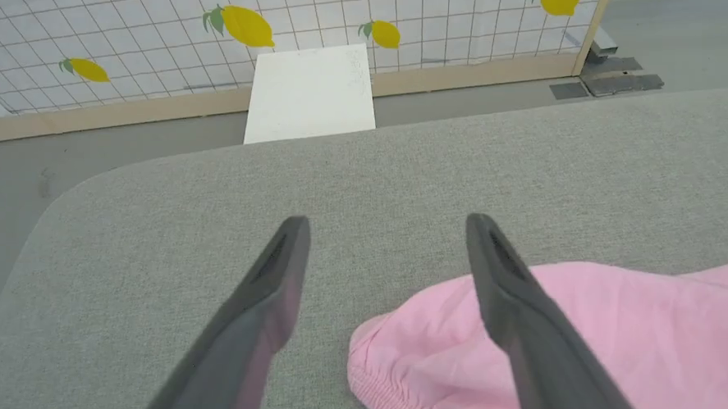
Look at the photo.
The range from the camera to the white square board located at x=311, y=93 is 71.7 cm.
The distance from the garment located at x=668, y=360 to the surface at x=549, y=388 is 16.9 cm.
When the garment located at x=668, y=360 and the surface at x=432, y=260 are compared by distance to the camera, the closer is the garment located at x=668, y=360.
From the lens, the surface at x=549, y=388 is about 6.3 cm away.
From the lens, the lemon-print grid panel located at x=241, y=1 is about 70.1 cm away.
From the viewpoint of this photo, the surface at x=388, y=335 is 21.0 cm away.
